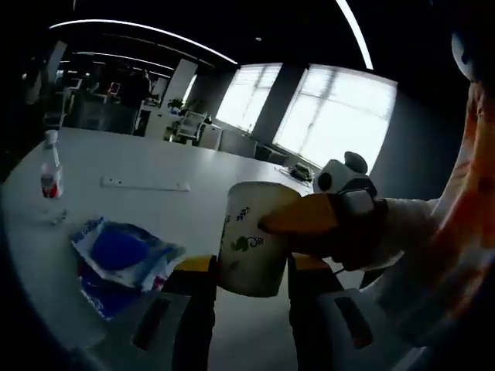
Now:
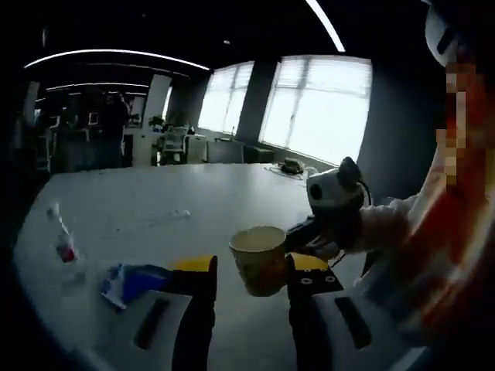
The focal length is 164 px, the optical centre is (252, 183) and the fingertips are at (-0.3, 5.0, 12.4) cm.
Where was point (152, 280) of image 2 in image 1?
[131, 240]
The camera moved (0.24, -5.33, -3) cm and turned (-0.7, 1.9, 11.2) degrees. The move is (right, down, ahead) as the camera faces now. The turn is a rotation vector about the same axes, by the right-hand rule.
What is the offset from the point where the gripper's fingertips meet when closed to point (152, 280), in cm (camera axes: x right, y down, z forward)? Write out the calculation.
Same point in image 1: (131, 240)
Lens distortion: too large to triangulate
Depth by eye ~ 22.4 cm
Right of the camera ~ -18.6 cm
Down from the camera ~ 18.2 cm
From the fingertips = (right, down, depth) - fingertips = (-18.6, 18.2, 22.4) - (-0.3, 5.0, 12.4) = (-18.3, 13.2, 10.0) cm
Between the fingers? no
